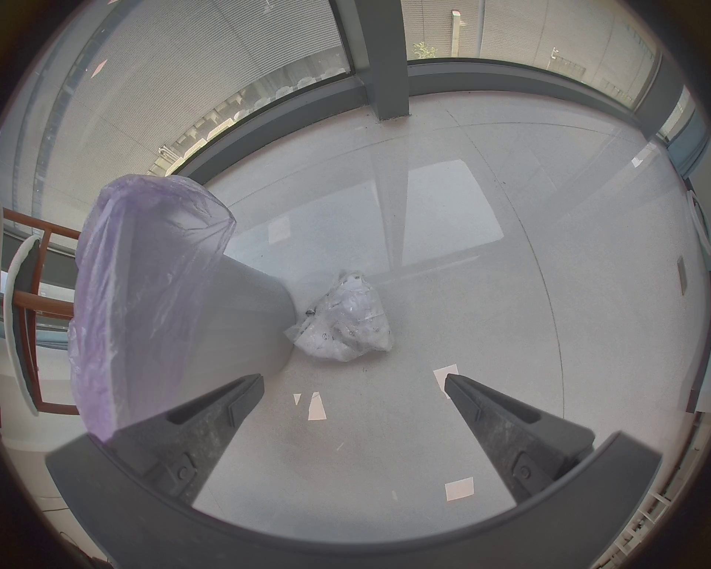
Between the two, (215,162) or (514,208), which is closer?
(514,208)

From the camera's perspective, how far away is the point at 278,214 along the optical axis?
31.7 centimetres

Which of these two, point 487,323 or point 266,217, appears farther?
point 266,217

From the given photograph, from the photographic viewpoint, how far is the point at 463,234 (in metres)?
0.244

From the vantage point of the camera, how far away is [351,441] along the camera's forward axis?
0.761 feet

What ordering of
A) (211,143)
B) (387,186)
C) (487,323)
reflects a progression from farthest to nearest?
1. (211,143)
2. (387,186)
3. (487,323)

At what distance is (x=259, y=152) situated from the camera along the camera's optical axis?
0.366 meters

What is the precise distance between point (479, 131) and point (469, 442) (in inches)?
20.53

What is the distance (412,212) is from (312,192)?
0.171 m

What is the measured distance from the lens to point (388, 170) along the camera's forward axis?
0.284m

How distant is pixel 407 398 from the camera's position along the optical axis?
22.7cm

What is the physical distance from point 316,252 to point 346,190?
0.114 m

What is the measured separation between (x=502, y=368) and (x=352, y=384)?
0.206 m

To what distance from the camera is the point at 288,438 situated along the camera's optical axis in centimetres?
25.2

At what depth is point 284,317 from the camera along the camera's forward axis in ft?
0.810

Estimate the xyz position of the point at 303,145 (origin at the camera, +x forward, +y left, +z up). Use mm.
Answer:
(337, 103, 291)

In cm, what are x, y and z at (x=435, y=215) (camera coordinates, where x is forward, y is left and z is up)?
(25.7, -11.9, 10.3)

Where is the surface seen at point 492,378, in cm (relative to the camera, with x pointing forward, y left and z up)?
(20.6, -18.5, -12.3)

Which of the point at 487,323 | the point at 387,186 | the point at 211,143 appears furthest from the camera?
the point at 211,143

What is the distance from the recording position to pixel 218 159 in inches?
13.94

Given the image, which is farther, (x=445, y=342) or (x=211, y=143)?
(x=211, y=143)

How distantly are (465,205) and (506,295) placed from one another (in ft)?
0.463

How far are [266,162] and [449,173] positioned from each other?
1.202 feet
